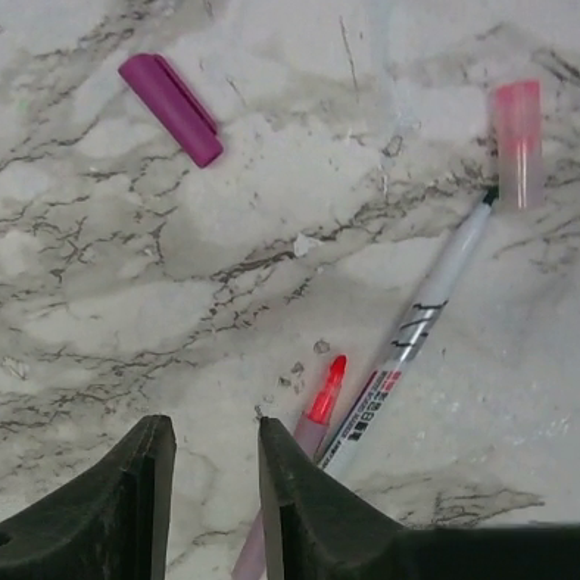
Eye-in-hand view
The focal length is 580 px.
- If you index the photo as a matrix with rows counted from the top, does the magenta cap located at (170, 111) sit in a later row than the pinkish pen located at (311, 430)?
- No
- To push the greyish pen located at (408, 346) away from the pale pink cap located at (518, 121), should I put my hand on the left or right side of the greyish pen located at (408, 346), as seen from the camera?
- Right
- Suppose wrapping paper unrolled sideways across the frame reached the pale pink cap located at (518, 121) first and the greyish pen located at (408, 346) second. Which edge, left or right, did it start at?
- Right
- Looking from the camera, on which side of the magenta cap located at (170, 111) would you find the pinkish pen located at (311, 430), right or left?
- Right
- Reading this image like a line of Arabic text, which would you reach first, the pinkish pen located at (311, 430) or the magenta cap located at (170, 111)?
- The pinkish pen
